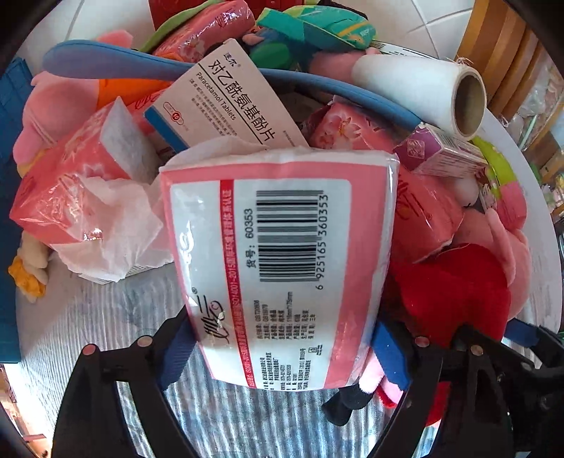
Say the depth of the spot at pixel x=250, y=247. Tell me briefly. 7.4 centimetres.
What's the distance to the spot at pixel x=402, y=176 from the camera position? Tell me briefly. 13.1 centimetres, roughly.
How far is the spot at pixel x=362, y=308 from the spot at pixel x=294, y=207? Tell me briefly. Just about 5.0 centimetres.
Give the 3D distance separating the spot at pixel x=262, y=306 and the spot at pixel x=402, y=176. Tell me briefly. 12.4 centimetres or so.
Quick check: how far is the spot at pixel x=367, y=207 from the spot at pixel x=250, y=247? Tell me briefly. Straight line: 4.2 centimetres.
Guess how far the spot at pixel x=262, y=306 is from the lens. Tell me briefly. Its depth is about 8.1 centimetres.
